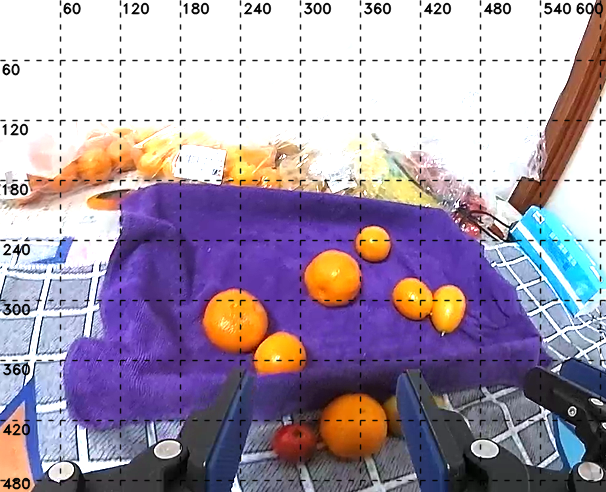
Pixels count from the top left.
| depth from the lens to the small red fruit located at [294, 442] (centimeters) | 18.6 |
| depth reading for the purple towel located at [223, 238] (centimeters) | 33.4 |
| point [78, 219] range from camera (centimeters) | 31.0 |
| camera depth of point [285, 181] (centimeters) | 41.7 |
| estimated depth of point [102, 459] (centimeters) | 15.6 |
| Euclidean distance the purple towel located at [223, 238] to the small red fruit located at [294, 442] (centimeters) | 20.0 |
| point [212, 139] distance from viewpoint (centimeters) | 39.8 |
